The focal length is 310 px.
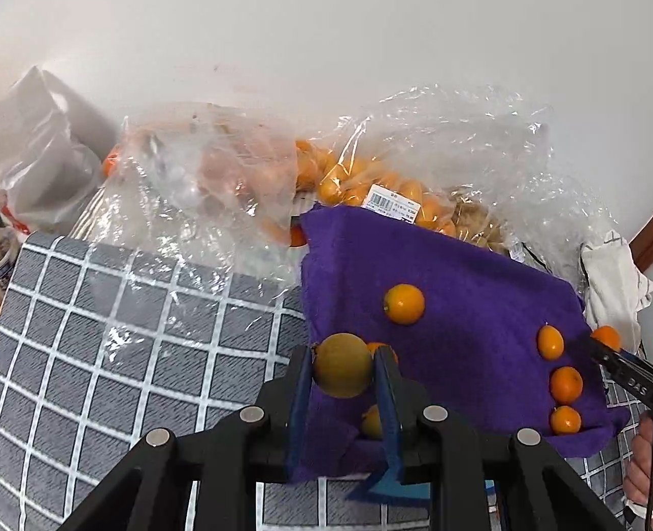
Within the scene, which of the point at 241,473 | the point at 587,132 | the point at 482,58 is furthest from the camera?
the point at 587,132

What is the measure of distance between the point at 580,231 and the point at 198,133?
52.9 cm

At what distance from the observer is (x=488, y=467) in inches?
2.25

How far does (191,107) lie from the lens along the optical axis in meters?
0.241

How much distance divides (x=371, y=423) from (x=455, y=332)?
0.133 m

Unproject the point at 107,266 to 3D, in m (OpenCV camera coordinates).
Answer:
(-0.178, -0.001, 0.208)

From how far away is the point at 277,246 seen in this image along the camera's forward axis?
271 millimetres

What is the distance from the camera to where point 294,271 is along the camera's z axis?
0.263m

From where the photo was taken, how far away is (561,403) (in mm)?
232

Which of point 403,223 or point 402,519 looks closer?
point 402,519

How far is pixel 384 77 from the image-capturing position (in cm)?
31.8

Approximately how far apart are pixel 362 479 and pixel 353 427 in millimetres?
48

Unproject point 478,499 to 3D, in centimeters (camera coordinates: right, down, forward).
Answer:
(2.9, 4.5, 4.2)

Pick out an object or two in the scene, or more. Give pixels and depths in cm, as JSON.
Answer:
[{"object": "yellowish-green fruit", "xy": [342, 363], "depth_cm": 11.1}, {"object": "purple cloth", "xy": [453, 289], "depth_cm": 30.2}]

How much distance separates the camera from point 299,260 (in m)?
0.273

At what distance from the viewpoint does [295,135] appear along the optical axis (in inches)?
13.96

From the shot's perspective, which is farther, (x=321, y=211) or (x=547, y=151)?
(x=547, y=151)

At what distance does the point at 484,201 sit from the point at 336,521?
37.5cm
